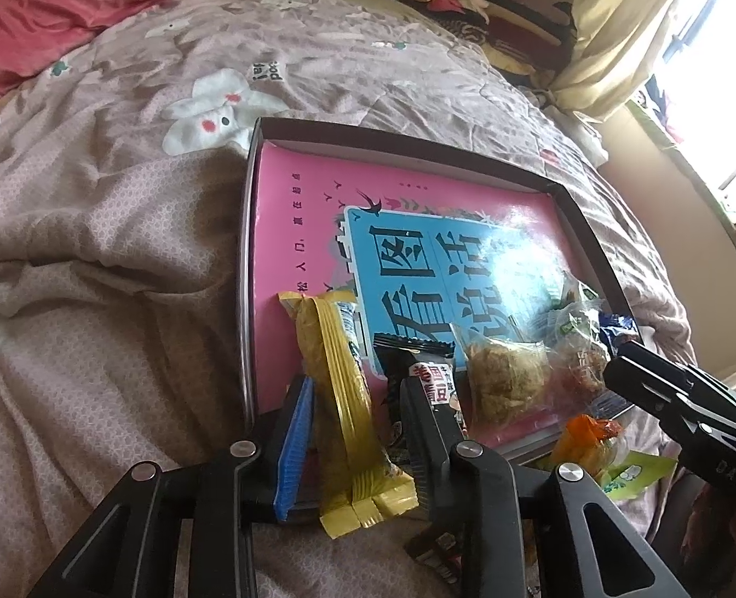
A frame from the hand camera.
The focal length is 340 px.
Question: Could you estimate how far the shallow dark tray located at (x=399, y=139) is from the camera? In m, please.
Answer: 0.240

Question: Taking 0.37 meters as the threshold, is the surface at (x=234, y=146) beyond it from the camera? Yes or no?
Answer: No

Question: What depth does the camera see the long yellow snack bar located at (x=343, y=393) at? In m, please.
Answer: 0.120

Question: Camera distance of the black snack packet located at (x=421, y=361)? In m, please.
Answer: 0.145

Question: How far into the scene is the brown pastry located at (x=506, y=377), counting from the camera? In m, please.
Answer: 0.157

Question: Order the surface at (x=479, y=279) and the surface at (x=363, y=383) by distance to the camera: which is closest?
Answer: surface at (x=363, y=383)

Question: what is distance of the surface at (x=501, y=205) to the camera
In m, please.
Answer: 0.283

